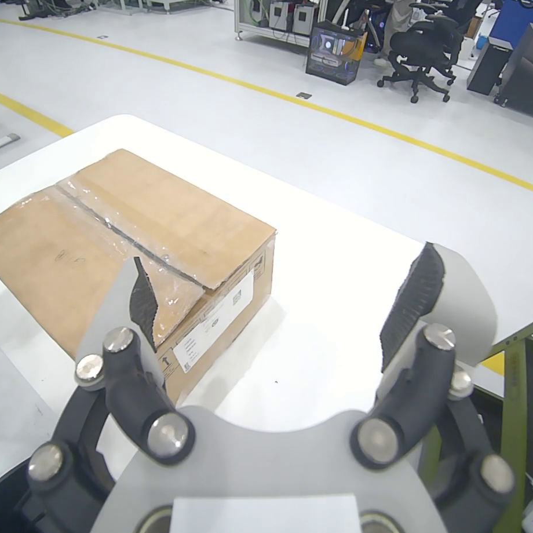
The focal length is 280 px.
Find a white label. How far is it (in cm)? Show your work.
Location: (205, 333)
Edge pixels: (179, 361), (253, 280)
Size in pixels = √((253 - 179)² + (361 - 280)²) = 110 px
Real size ≈ 12.6 cm
Distance from the camera = focal length × real size / size in pixels = 280 × 12.6 / 110 = 32.1 cm
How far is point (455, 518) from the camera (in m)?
0.05
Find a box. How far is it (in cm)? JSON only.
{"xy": [59, 248], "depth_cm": 31.9}
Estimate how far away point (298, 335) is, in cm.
43.8
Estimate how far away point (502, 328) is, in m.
1.13
